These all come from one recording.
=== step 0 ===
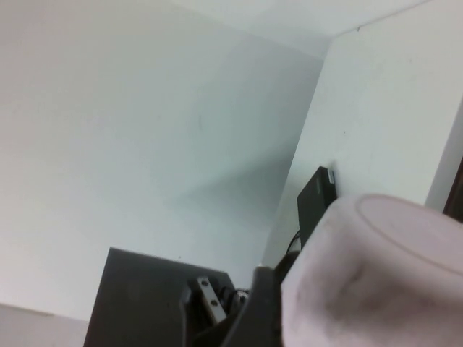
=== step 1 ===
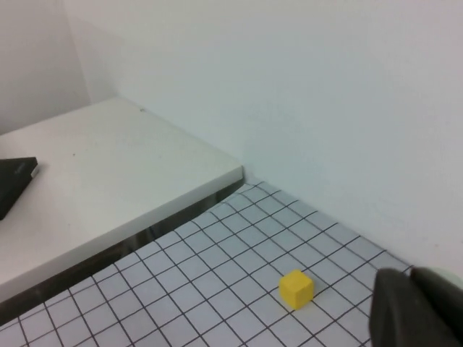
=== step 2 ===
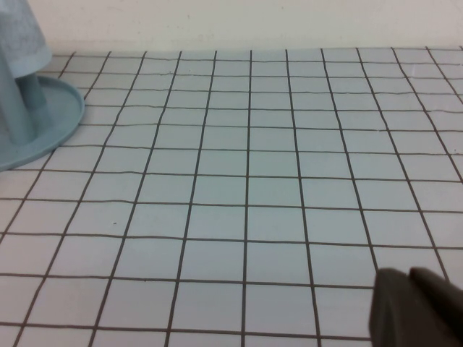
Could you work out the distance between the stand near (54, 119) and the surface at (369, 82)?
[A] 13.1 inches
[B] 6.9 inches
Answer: [A] 13.1 inches
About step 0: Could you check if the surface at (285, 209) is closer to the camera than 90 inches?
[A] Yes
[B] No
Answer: [A] Yes
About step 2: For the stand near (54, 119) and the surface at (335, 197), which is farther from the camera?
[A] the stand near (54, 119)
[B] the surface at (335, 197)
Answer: [A] the stand near (54, 119)
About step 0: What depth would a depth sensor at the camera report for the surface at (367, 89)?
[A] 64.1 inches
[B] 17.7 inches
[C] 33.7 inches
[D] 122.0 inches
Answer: [C] 33.7 inches
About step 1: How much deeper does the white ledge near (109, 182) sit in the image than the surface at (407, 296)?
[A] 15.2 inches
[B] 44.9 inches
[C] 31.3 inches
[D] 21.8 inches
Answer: [C] 31.3 inches
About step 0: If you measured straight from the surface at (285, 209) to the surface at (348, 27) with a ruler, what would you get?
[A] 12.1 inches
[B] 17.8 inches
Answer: [B] 17.8 inches
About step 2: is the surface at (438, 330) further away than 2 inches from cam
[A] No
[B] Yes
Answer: [B] Yes
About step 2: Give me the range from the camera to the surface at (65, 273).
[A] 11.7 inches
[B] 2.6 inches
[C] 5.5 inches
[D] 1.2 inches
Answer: [A] 11.7 inches
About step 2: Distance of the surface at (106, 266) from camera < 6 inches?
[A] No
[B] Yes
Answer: [A] No
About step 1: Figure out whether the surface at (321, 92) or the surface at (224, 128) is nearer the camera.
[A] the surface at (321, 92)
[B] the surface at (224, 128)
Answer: [A] the surface at (321, 92)
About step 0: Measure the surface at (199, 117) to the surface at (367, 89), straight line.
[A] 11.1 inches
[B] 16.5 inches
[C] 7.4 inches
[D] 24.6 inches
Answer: [B] 16.5 inches
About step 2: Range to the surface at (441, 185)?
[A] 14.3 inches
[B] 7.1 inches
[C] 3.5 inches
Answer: [A] 14.3 inches
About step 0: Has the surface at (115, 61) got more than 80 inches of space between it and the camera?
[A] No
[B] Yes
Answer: [A] No
